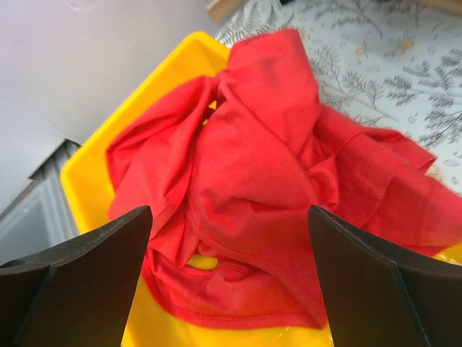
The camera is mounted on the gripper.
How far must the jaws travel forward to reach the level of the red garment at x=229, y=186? 4.0 cm
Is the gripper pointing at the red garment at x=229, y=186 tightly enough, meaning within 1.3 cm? No
